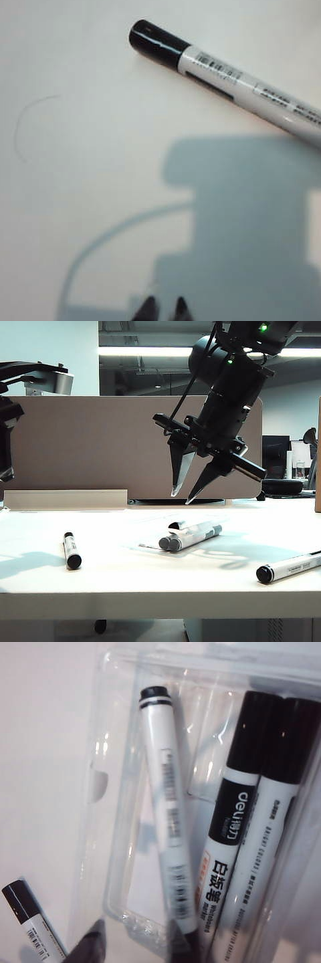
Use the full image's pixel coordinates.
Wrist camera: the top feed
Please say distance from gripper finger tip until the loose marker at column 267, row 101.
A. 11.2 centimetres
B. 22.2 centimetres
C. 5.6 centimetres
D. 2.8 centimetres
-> A. 11.2 centimetres
